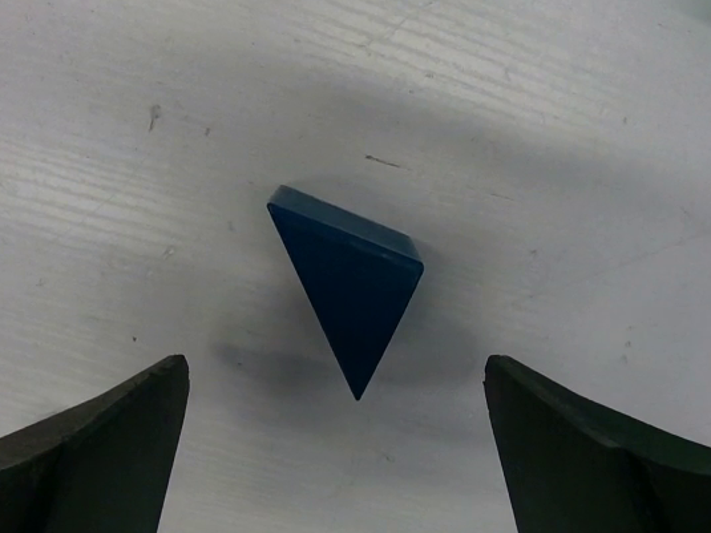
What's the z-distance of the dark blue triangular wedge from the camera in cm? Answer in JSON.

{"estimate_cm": 12.1}

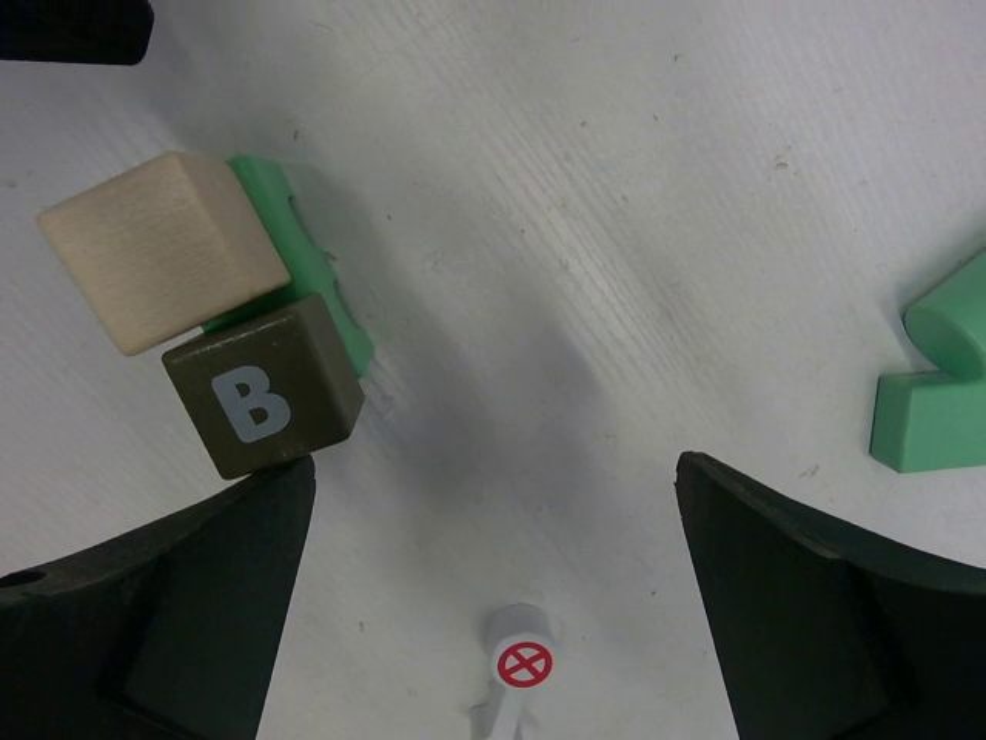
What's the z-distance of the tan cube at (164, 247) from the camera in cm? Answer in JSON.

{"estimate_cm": 11.2}

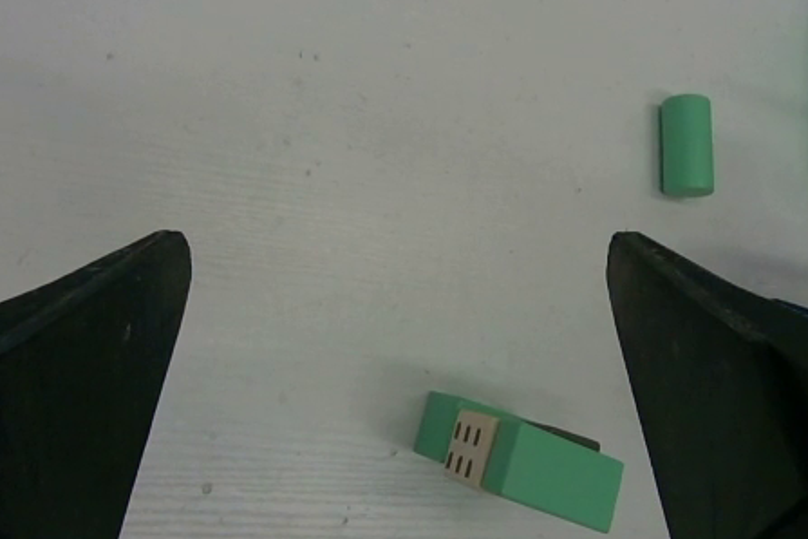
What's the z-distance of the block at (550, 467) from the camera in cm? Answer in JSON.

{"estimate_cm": 28.3}

